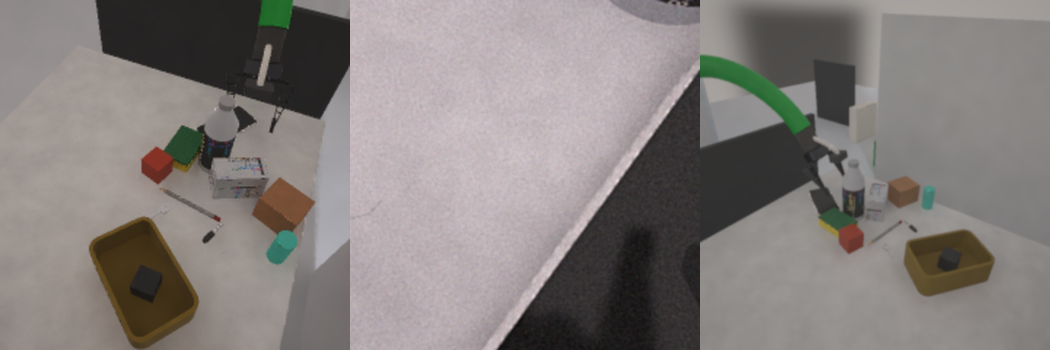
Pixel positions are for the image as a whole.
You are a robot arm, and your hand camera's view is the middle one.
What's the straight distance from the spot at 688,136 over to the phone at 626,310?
Approximately 5.1 cm
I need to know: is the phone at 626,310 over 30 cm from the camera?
Nope
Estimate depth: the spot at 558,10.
Approximately 14.4 cm
